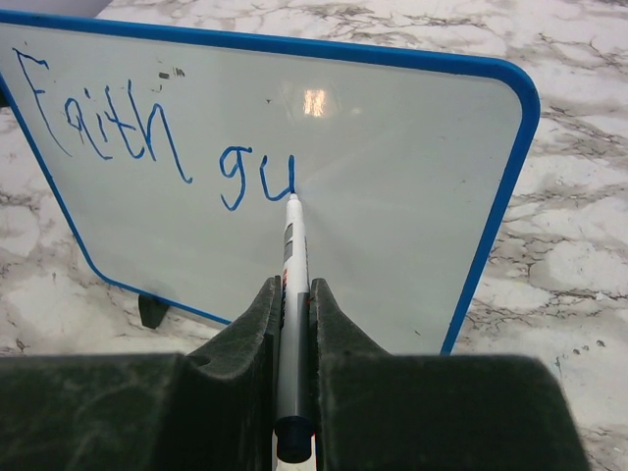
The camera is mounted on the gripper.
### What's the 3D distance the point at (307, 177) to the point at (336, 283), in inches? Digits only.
3

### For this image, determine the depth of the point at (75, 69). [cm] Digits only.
20

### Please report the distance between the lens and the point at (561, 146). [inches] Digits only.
14

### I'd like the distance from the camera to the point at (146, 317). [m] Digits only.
0.32

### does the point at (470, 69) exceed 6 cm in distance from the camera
Yep.

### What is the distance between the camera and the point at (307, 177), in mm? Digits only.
193

